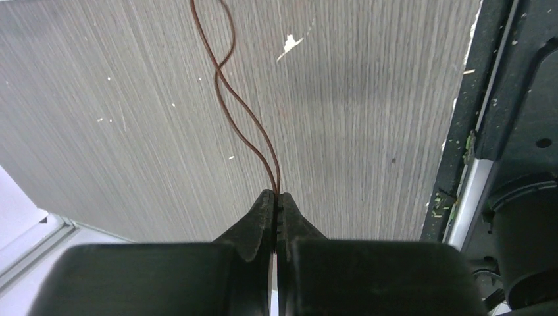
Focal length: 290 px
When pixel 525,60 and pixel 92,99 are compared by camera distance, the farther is pixel 92,99.
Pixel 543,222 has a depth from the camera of 138 mm.
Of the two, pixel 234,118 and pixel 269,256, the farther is pixel 234,118.
